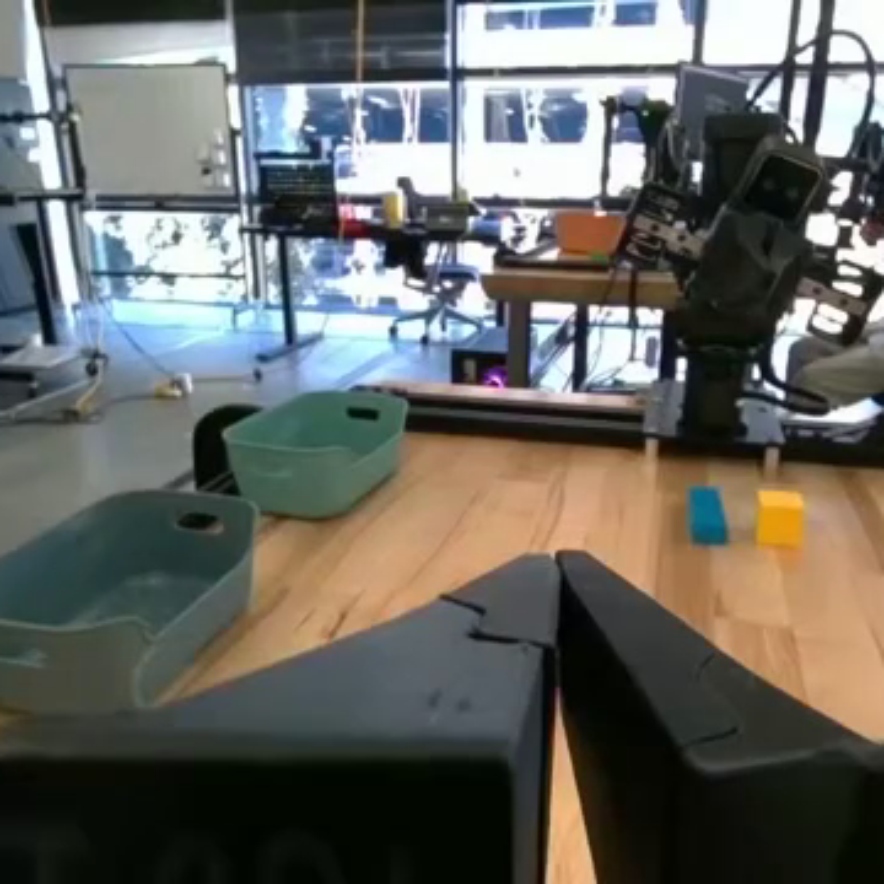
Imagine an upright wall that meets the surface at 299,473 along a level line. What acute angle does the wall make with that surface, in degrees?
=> 5
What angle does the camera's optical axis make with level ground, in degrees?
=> 19
